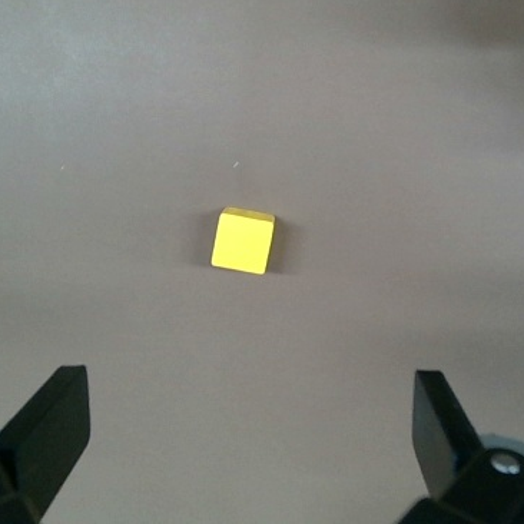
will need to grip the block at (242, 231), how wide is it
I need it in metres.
Approximately 0.048 metres.
